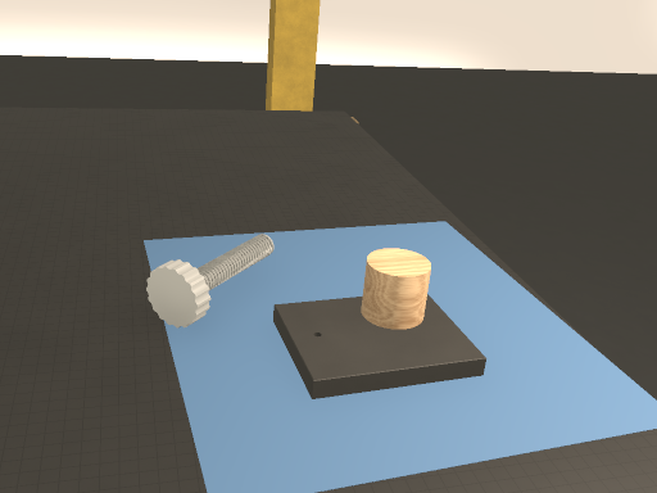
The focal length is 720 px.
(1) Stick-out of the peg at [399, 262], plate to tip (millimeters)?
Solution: about 43 mm
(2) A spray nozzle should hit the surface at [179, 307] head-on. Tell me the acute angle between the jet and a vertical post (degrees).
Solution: about 90 deg
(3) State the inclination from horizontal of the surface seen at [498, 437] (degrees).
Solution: about 0 deg
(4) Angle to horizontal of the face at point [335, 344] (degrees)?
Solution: about 0 deg
